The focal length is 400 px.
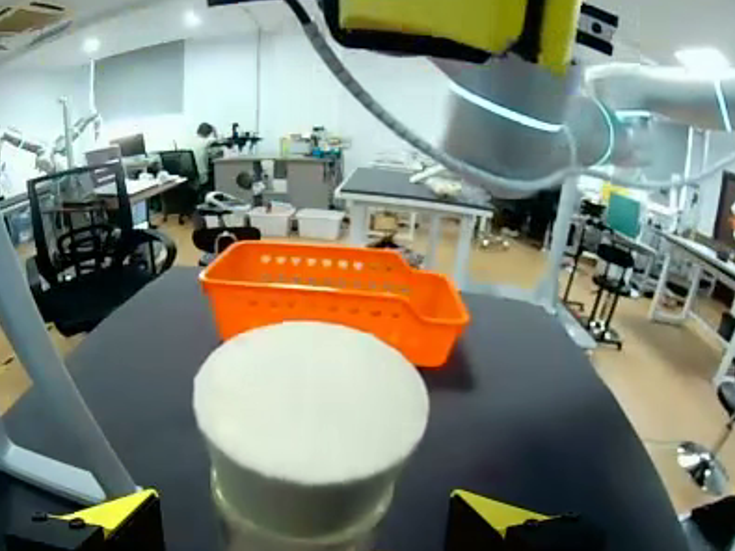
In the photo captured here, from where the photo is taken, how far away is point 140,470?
0.247m

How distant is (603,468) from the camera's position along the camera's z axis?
1.012ft

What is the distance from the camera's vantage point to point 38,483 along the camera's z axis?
0.195m

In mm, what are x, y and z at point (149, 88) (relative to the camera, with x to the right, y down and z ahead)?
(-2899, -2863, 4601)

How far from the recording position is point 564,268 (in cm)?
372.8

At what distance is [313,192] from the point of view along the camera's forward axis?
3.757m

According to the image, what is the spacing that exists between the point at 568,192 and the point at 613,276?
0.871m

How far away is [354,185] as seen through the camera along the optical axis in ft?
6.110

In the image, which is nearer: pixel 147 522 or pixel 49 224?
pixel 147 522

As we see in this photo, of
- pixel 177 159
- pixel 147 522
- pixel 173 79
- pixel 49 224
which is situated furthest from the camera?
pixel 173 79

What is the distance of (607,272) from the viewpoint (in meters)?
2.311

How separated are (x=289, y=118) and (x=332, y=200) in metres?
1.640

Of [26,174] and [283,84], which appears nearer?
[26,174]

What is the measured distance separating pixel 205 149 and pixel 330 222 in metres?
1.815

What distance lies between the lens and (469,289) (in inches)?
102.24

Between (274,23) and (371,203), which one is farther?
(274,23)

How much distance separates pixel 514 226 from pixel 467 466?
4.795 meters

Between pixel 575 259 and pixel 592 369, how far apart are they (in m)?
2.640

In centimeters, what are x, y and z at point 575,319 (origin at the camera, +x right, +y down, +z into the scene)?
(139.4, 22.2, 236.3)

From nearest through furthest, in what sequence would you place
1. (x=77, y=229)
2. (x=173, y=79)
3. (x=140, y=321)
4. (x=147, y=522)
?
(x=147, y=522) → (x=140, y=321) → (x=77, y=229) → (x=173, y=79)

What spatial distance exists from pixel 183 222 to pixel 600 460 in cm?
439.0

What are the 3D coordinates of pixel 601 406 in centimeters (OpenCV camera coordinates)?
(29.5, 14.1, 40.6)

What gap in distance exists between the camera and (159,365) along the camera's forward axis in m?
0.381
